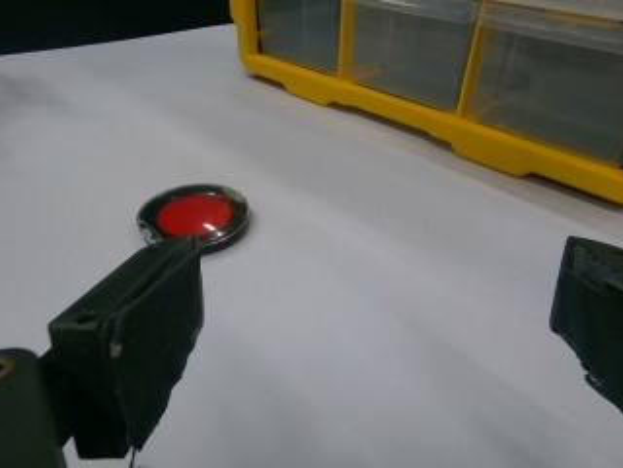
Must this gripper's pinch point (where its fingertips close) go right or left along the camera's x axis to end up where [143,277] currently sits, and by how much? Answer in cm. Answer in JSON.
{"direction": "left", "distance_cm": 4.5}

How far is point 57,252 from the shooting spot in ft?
0.746

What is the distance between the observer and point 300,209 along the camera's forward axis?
10.35 inches

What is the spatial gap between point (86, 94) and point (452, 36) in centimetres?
33.6

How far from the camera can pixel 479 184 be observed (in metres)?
0.292

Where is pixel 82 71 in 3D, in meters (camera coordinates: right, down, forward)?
(-0.248, -0.177, 0.471)

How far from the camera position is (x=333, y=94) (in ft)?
1.275

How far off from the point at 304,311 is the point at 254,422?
56mm

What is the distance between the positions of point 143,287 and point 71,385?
0.059 feet

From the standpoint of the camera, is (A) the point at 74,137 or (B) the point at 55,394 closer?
(B) the point at 55,394

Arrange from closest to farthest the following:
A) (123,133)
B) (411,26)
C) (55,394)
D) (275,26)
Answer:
1. (55,394)
2. (411,26)
3. (123,133)
4. (275,26)

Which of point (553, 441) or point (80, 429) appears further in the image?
point (553, 441)

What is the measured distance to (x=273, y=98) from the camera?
41.9 centimetres

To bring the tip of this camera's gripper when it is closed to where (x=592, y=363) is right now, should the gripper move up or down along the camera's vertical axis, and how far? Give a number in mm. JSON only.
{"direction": "down", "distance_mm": 19}

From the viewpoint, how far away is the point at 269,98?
0.419 m

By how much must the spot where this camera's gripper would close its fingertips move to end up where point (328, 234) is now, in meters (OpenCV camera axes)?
(-0.005, -0.006, 0.130)

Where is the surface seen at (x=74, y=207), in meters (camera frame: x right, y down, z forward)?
(-0.141, -0.016, 0.260)

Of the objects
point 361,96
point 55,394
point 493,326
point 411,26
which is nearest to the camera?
point 55,394

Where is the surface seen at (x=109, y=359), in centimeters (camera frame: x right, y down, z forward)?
(-3.0, 1.9, 6.4)

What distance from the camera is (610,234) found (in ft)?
0.803

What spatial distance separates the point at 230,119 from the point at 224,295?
0.214 metres

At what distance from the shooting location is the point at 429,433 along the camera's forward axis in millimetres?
149

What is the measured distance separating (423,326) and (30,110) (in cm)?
37.9

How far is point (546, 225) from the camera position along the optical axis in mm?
253

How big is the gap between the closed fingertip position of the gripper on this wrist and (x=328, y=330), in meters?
0.083

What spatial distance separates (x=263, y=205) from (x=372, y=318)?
0.108m

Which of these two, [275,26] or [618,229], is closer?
[618,229]
